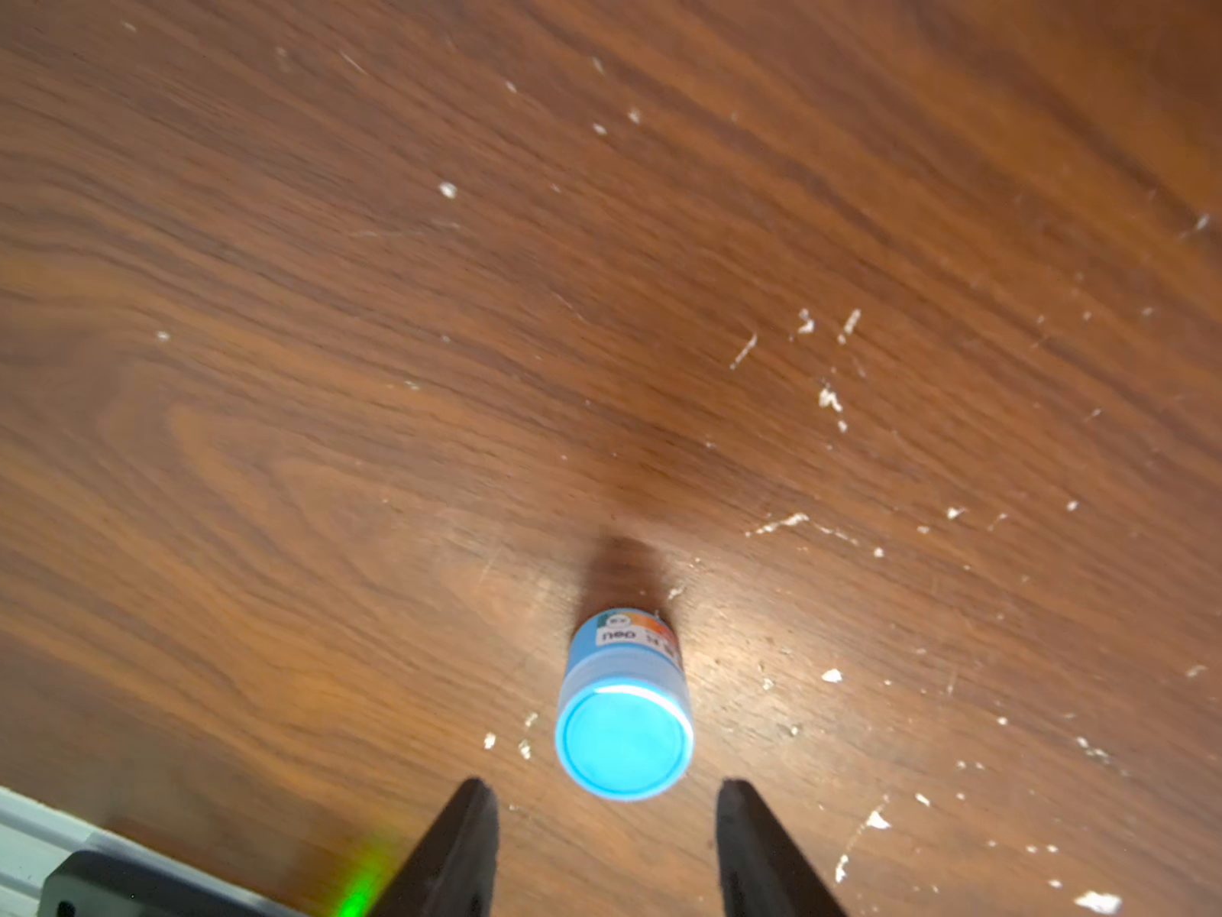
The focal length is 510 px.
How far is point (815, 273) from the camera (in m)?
0.122
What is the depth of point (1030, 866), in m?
0.170
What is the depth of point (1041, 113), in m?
0.112
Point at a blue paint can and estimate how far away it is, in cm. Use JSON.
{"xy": [626, 730], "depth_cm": 12.2}
